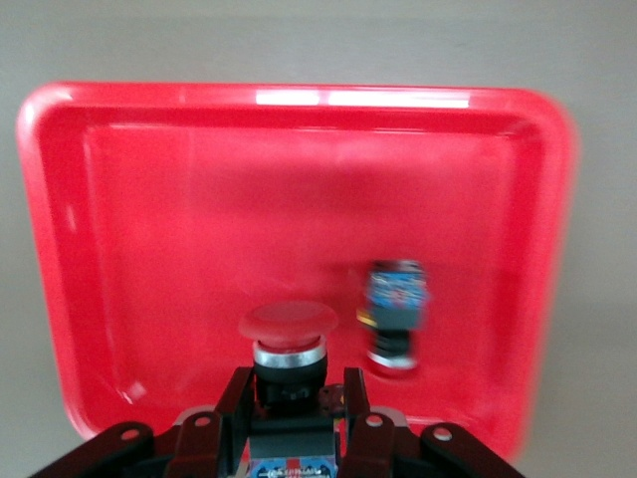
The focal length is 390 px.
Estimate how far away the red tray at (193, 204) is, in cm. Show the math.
True span ≈ 33.0 cm
Opposite edges: (38, 252), (553, 275)
Apparent span = √((553 − 38)² + (275 − 252)²) = 516 px
Distance from the camera = focal length × true span ÷ apparent span = 390 × 33.0 ÷ 516 = 24.9 cm
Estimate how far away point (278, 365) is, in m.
0.135
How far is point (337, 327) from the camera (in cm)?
28.4
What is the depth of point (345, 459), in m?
0.091
